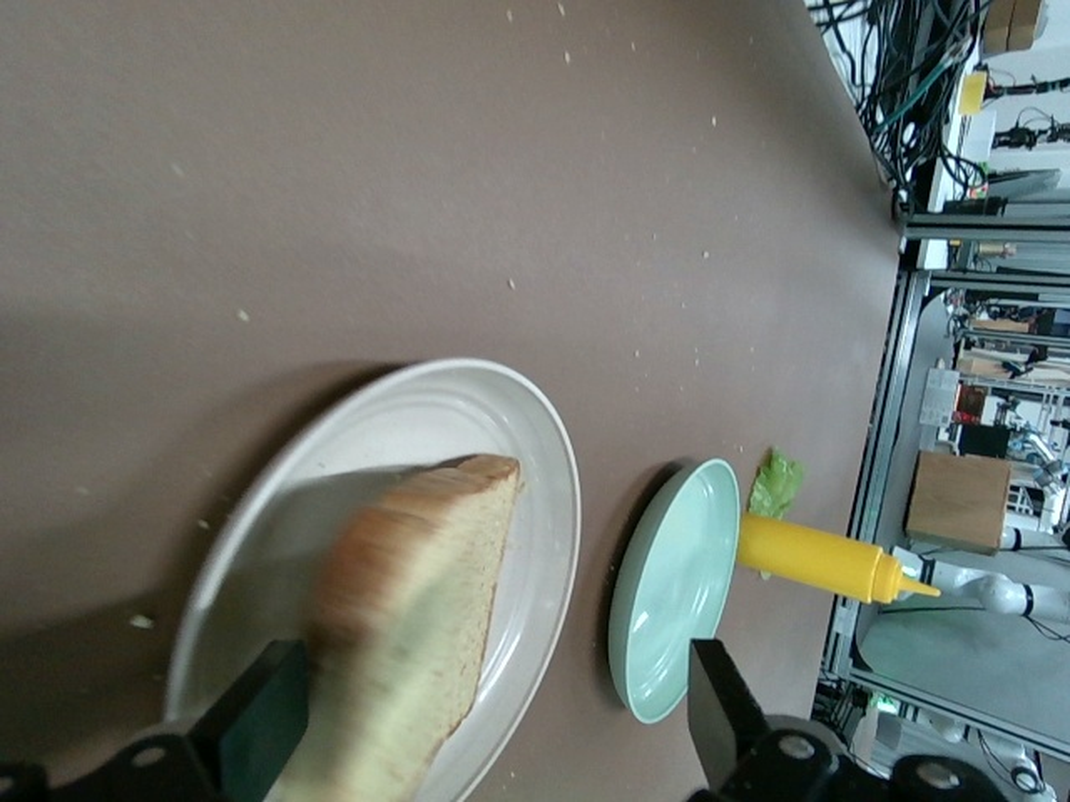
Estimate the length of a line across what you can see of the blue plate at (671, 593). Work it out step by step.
True span ~ 19.2 cm
Edges: (634, 714), (710, 461)
Span in the image = sqrt((710 - 634)**2 + (714 - 461)**2) = 264 px
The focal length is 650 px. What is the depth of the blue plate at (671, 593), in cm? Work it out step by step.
Distance = focal length * true span / span in the image = 650 * 19.2 / 264 = 47.3 cm
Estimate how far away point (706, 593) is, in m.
0.56
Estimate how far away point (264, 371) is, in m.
0.20
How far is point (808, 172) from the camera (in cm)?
64.5
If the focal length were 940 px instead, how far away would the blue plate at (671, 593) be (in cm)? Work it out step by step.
Distance = focal length * true span / span in the image = 940 * 19.2 / 264 = 68.4 cm
